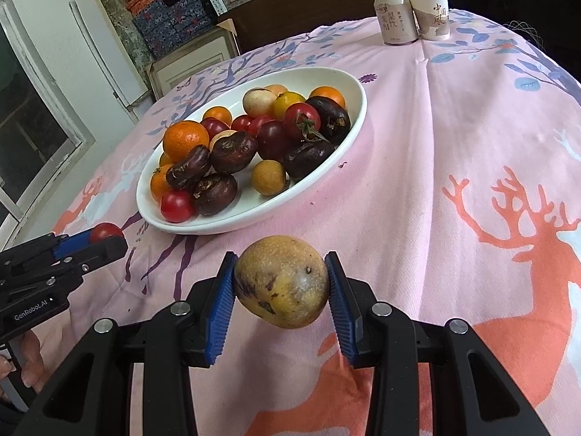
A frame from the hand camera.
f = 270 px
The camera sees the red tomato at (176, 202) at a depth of 210 millimeters.
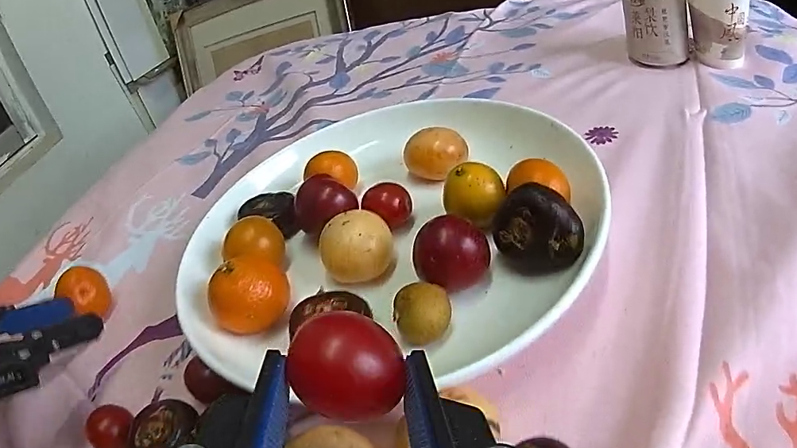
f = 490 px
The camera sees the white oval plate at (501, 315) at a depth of 223 millimeters.
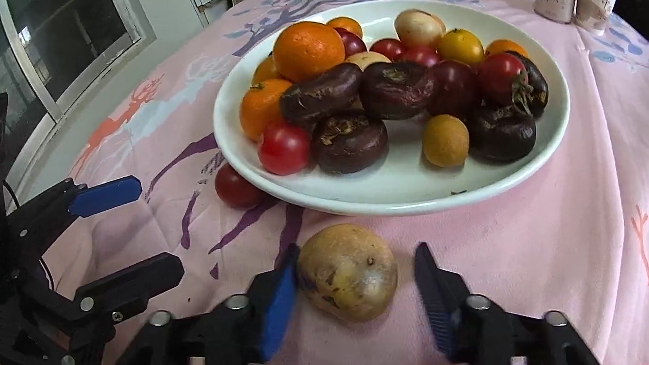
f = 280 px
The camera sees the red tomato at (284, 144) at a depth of 136 millimeters.
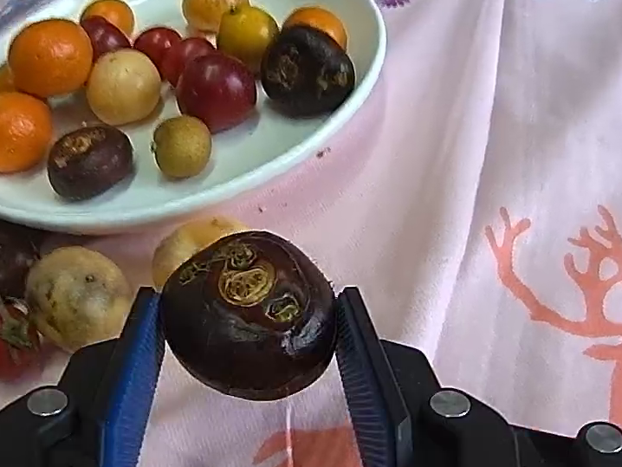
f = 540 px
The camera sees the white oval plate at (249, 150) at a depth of 250 millimeters.
